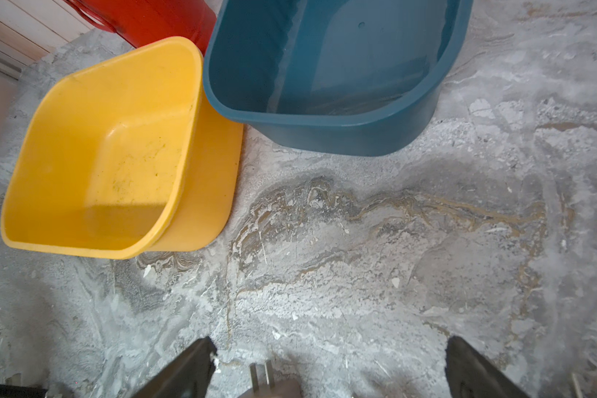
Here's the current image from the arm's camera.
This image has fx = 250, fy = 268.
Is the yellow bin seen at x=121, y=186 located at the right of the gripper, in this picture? no
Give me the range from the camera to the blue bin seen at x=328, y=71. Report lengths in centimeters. 21.6 cm
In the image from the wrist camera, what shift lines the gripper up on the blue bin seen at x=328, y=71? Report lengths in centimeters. left by 0.6 cm / up by 9.6 cm
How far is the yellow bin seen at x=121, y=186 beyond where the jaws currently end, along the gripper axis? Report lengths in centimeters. 20.7 cm
